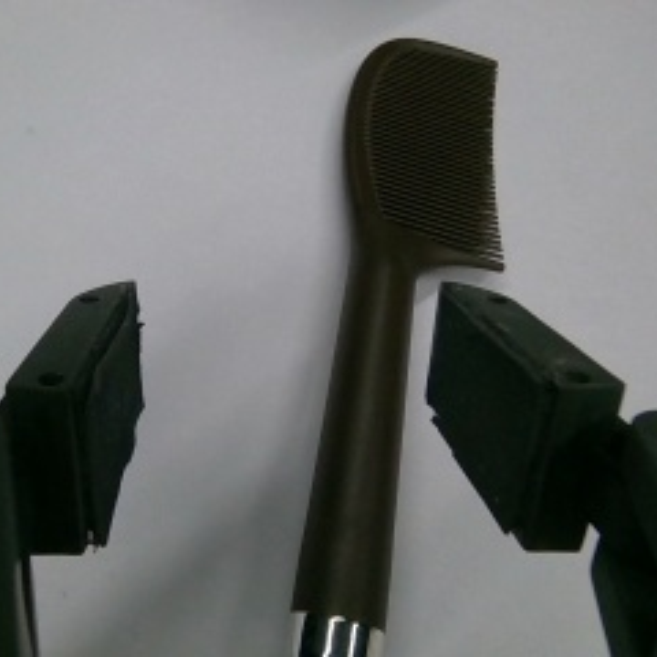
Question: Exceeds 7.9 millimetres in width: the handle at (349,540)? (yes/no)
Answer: Yes

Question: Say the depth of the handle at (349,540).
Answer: 12.1 centimetres, roughly.

